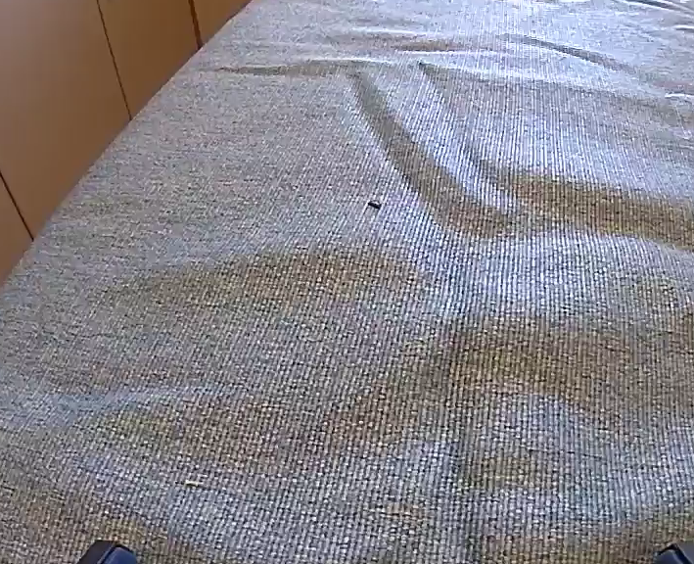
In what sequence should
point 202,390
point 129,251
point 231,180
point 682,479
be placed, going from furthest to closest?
point 231,180
point 129,251
point 202,390
point 682,479

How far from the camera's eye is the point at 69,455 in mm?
127

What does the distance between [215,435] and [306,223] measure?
0.072 meters

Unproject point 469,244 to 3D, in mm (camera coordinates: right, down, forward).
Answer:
(34, -11, 167)

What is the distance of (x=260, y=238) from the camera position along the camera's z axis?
0.174 metres

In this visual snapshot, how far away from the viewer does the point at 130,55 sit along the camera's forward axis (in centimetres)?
118.1

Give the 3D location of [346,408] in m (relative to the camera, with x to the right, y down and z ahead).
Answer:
(0.000, 0.028, 0.132)

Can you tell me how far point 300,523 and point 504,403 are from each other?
5.2 centimetres

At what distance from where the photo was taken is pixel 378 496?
11.6cm

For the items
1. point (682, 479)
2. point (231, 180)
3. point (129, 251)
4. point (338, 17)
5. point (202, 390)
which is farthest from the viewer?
point (338, 17)

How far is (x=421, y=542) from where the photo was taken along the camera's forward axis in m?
0.109

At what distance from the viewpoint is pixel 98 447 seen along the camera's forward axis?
12.8cm

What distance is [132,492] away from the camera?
0.120m

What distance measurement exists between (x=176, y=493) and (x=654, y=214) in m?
0.160

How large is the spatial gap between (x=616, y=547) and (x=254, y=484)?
76mm

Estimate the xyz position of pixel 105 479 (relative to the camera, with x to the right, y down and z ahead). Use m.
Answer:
(-0.055, 0.042, 0.122)

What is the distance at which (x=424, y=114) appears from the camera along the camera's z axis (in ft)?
0.721

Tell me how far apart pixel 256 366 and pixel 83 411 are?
0.045 metres

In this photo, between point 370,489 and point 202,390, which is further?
point 202,390

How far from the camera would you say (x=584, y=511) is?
11.0 centimetres

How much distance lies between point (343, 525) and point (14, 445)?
85 mm

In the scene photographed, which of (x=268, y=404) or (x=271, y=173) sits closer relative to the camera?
(x=268, y=404)
